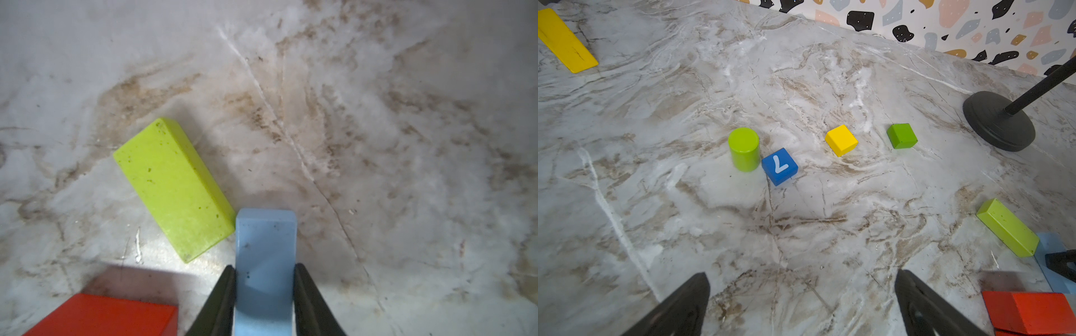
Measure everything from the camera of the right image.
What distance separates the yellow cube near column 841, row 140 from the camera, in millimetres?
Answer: about 238 mm
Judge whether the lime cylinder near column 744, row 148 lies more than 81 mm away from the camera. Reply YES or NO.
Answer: YES
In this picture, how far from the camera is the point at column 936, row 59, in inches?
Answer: about 15.4 in
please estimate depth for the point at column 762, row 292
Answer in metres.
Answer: about 0.168 m
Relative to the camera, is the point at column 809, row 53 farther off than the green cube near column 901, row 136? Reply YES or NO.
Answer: YES
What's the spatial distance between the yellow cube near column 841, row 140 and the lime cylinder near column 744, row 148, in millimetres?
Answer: about 119 mm
